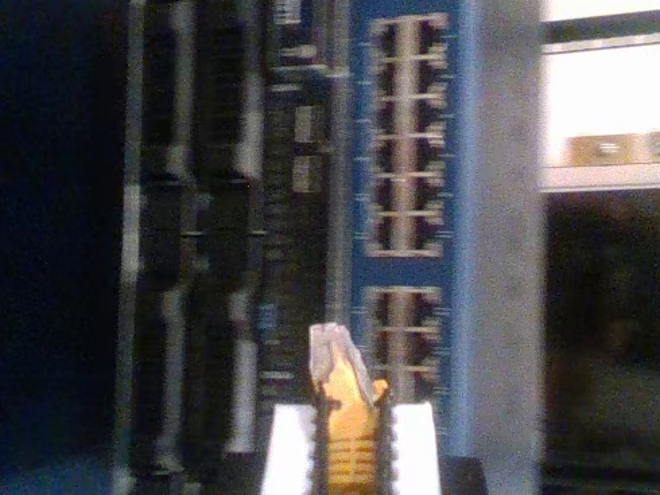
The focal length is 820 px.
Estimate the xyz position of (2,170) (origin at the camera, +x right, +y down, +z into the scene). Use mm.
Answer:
(-154, -36, 395)

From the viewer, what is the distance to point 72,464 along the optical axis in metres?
0.440

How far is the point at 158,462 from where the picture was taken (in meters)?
0.319

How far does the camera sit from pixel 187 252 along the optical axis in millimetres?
319

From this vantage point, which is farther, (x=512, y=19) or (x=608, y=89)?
(x=608, y=89)

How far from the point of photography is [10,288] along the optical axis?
1.311 ft

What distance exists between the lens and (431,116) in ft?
0.988

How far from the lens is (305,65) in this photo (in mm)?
303

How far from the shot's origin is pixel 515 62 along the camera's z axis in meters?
0.383

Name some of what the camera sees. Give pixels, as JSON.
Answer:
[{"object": "yellow-orange cable", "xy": [349, 444]}]

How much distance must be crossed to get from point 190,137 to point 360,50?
0.073 m

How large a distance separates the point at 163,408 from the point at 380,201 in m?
0.115

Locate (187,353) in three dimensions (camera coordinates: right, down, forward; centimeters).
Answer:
(-5.4, 4.0, 31.6)

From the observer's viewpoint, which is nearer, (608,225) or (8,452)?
(8,452)

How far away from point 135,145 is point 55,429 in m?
0.178

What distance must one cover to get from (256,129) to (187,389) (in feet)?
0.335

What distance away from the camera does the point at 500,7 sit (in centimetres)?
34.7

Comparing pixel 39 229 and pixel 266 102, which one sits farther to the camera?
pixel 39 229
